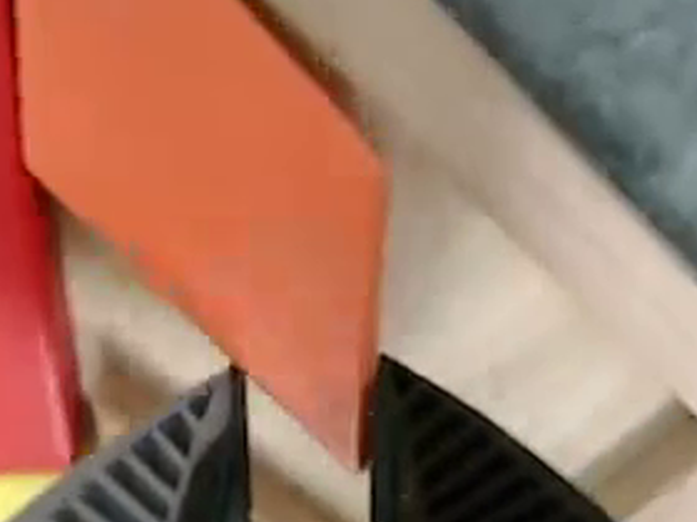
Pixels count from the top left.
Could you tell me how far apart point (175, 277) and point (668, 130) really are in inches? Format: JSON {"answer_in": 2}
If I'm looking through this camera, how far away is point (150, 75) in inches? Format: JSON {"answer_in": 3}
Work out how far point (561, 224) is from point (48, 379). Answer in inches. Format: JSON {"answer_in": 2}
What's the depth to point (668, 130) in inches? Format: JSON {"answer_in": 4}
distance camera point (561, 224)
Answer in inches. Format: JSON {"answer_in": 4}
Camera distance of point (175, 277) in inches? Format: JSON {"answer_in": 4}
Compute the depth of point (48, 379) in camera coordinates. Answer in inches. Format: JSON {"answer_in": 4}
